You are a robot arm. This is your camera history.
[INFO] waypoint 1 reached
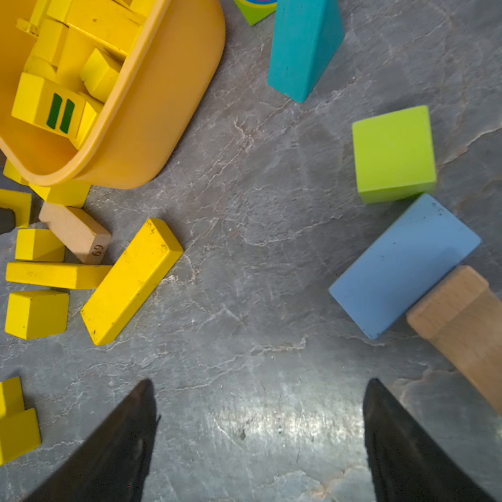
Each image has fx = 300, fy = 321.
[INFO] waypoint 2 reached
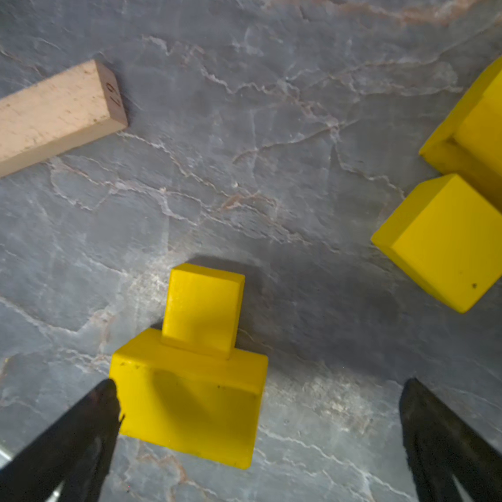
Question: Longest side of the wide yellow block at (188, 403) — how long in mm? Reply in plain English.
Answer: The length of the wide yellow block at (188, 403) is about 56 millimeters.

